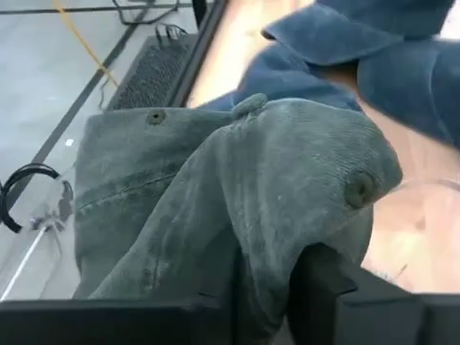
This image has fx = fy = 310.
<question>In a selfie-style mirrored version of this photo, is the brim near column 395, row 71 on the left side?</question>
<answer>Yes</answer>
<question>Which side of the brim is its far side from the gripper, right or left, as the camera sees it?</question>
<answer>Right</answer>
